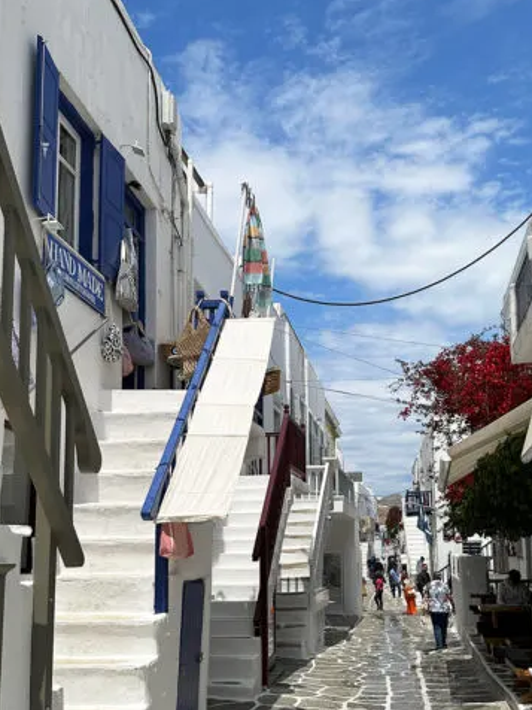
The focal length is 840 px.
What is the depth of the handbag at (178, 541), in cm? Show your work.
Edges: (175, 523), (175, 560)
Real size ≈ 28.8 cm
Size in the image = 560 − 523 = 37 px
Depth = focal length × real size ÷ size in the image = 840 × 28.8 ÷ 37 = 653.8 cm
